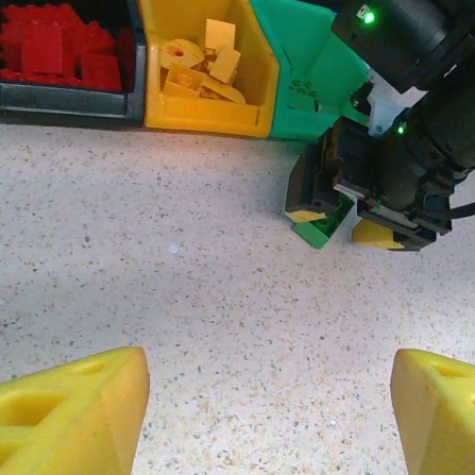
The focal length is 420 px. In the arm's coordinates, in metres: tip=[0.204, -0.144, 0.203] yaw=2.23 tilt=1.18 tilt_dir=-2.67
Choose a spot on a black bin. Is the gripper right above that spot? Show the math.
Black bin: at (51, 103)
Where the gripper would land: (134, 472)
Offset right in the image: about -0.117 m
Offset up in the image: about 0.233 m
Image right, in the arm's axes = (cos(yaw), sin(yaw)) = (cos(2.23), sin(2.23)) = (-0.612, 0.790)
Image up, in the arm's axes = (-sin(yaw), cos(yaw)) = (-0.790, -0.612)
Move = offset right * image right + offset up * image up = -0.117 * (-0.612, 0.790) + 0.233 * (-0.790, -0.612) = (-0.112, -0.235) m
Goal = tip + move = (0.204, -0.144) + (-0.112, -0.235) = (0.092, -0.379) m
Distance to move = sqrt((-0.112)^2 + (-0.235)^2) = 0.260 m
Lined up (within 0.02 m)? 0.260 >= 0.02, so no
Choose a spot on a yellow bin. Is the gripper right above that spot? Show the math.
Yellow bin: at (205, 114)
Where the gripper would land: (134, 472)
Offset right in the image: about 0.001 m
Offset up in the image: about 0.274 m
Image right, in the arm's axes = (cos(yaw), sin(yaw)) = (cos(2.23), sin(2.23)) = (-0.612, 0.790)
Image up, in the arm's axes = (-sin(yaw), cos(yaw)) = (-0.790, -0.612)
Move = offset right * image right + offset up * image up = 0.001 * (-0.612, 0.790) + 0.274 * (-0.790, -0.612) = (-0.217, -0.167) m
Goal = tip + move = (0.204, -0.144) + (-0.217, -0.167) = (-0.013, -0.311) m
Distance to move = sqrt((-0.217)^2 + (-0.167)^2) = 0.274 m
Lined up (within 0.02 m)? 0.274 >= 0.02, so no
